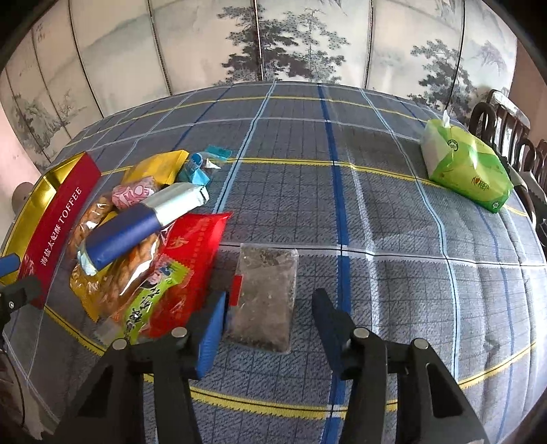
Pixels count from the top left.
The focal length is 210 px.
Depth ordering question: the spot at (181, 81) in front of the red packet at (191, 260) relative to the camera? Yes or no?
No.
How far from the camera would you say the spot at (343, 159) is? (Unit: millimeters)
Maybe 211 mm.
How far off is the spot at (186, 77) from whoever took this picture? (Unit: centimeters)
About 74.4 cm from the camera.
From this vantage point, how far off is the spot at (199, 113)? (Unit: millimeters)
The spot at (199, 113) sits about 317 mm away.
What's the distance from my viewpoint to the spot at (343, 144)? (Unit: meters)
That's 0.228 m.
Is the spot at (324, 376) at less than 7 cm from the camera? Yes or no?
No.
